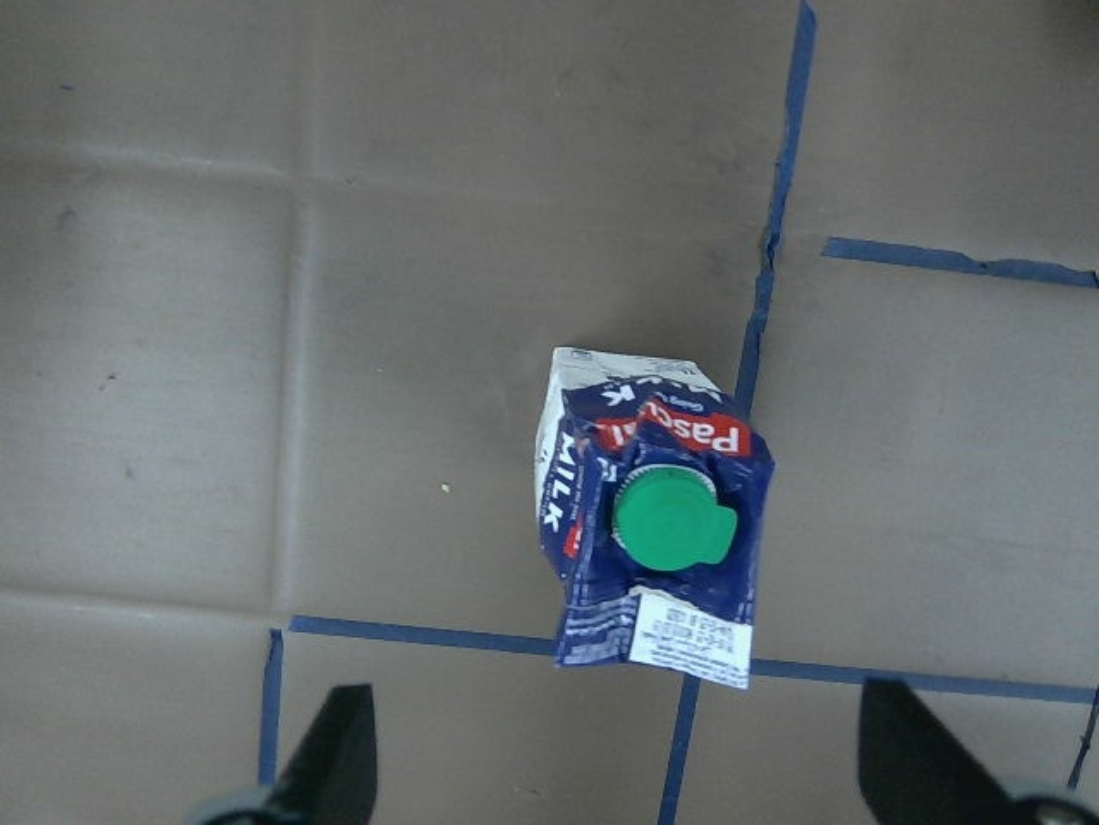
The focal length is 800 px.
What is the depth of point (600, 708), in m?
0.463
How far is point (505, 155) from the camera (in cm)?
39.1
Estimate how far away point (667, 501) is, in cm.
23.6
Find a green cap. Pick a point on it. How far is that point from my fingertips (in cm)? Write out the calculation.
Where the fingertips would meet: pixel (612, 702), depth ≈ 16.0 cm
Green cap: pixel (673, 525), depth ≈ 23.8 cm
Ahead = object depth − fingertip depth = 23.8 − 16.0 = 7.8 cm
Right of the fingertips ≈ 2.4 cm
Down from the fingertips ≈ -2.5 cm
Total distance = √(ahead² + right² + down²) = √(7.8² + 2.4² + (-2.5)²) = 8.5 cm
